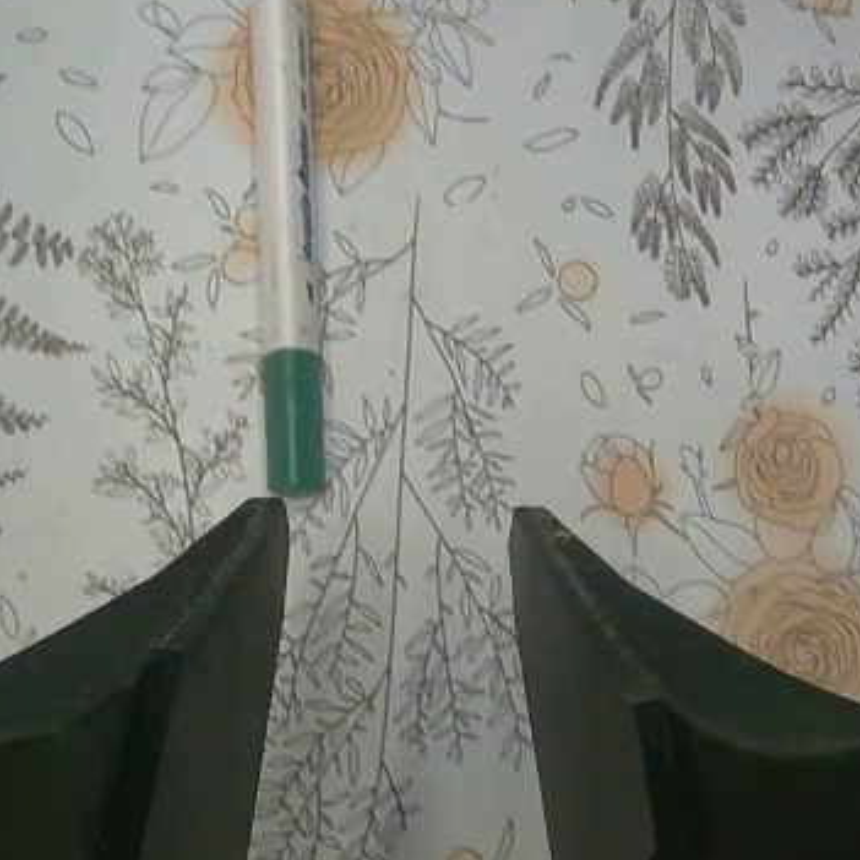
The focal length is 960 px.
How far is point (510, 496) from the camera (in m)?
0.21
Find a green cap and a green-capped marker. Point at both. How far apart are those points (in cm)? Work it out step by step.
Green cap: pixel (290, 373), depth ~ 20.7 cm
Green-capped marker: pixel (280, 6), depth ~ 21.7 cm
Difference across the image ~ 8.4 cm
Depth difference = 21.7 - 20.7 = 1.0 cm
Total distance = sqrt(difference across the image**2 + depth difference**2) = sqrt(8.4**2 + 1.0**2) = 8.5 cm
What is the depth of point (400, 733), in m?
0.21
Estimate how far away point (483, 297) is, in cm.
22.1
